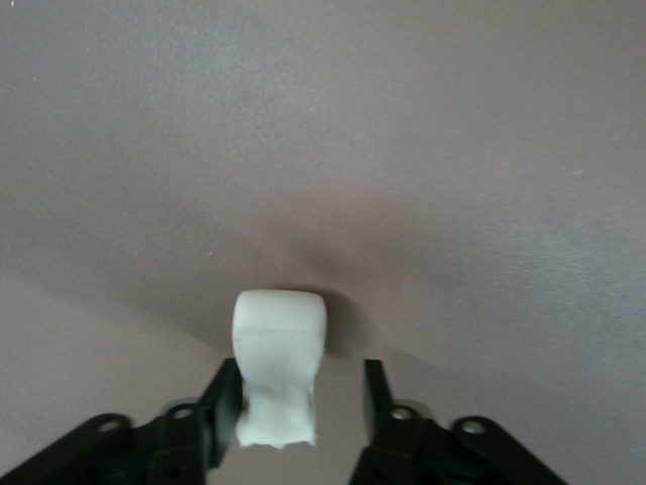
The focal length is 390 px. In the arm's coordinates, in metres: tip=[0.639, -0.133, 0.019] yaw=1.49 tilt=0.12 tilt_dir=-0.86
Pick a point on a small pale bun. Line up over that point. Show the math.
Small pale bun: at (278, 345)
Going straight down, the gripper lands at: (301, 394)
Error right in the image ≈ -0.006 m
Error up in the image ≈ 0.029 m
Image right, in the arm's axes = (cos(yaw), sin(yaw)) = (cos(1.49), sin(1.49)) = (0.081, 0.997)
Image up, in the arm's axes = (-sin(yaw), cos(yaw)) = (-0.997, 0.081)
Move = error right × image right + error up × image up = -0.006 × (0.081, 0.997) + 0.029 × (-0.997, 0.081) = (-0.029, -0.004) m
New position = tip + move = (0.639, -0.133) + (-0.029, -0.004) = (0.610, -0.137) m
Length of the move = √((-0.029)² + (-0.004)²) = 0.029 m
Lined up to begin with (within 0.02 m)? 0.029 ≥ 0.02, so no
